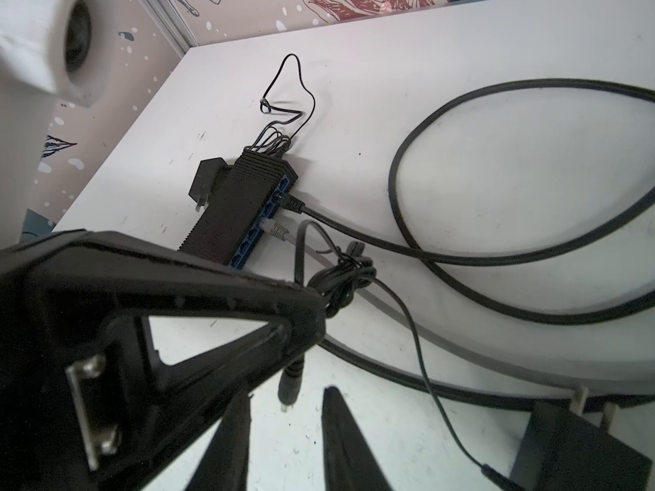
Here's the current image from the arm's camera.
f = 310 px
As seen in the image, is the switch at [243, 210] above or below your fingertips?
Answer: above
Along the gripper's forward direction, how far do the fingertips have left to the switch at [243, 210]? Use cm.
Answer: 22.0
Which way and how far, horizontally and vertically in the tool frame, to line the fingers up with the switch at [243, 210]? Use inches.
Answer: left: 1.5, then down: 1.4
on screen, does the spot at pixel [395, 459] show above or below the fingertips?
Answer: below
